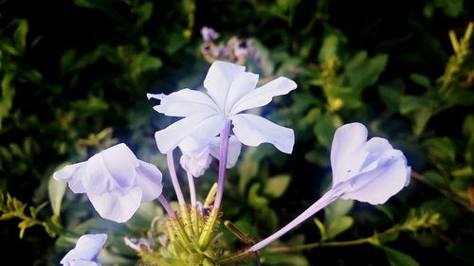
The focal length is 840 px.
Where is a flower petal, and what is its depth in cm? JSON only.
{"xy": [184, 103], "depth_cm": 19.0}
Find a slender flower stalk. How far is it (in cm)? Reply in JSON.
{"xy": [299, 219], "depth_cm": 19.4}
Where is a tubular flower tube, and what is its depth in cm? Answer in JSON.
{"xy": [356, 174], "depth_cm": 18.6}
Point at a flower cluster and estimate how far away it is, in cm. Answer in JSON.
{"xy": [228, 48], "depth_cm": 29.7}
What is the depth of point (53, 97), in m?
0.303
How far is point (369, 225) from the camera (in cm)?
29.5
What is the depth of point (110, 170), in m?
0.175
